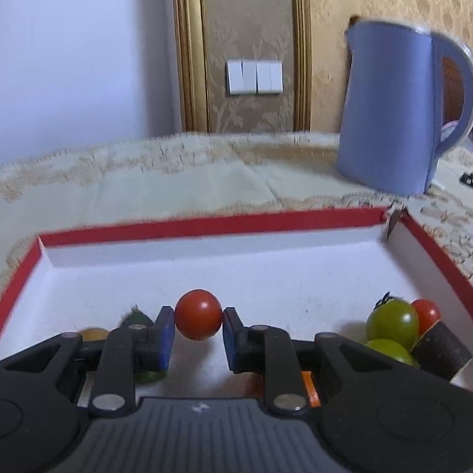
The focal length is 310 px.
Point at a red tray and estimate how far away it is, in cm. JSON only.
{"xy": [208, 226], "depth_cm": 23.4}
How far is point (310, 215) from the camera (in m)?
0.24
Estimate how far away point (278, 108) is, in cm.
82.1
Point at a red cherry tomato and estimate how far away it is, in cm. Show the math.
Position in the image: (198, 314)
Edge pixels: (198, 289), (198, 340)
Span in the image = 340 − 289 = 51 px
Real span ≈ 2.5 cm
Depth = focal length × real span ÷ span in the image = 310 × 2.5 ÷ 51 = 15.2 cm
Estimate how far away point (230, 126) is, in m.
0.81
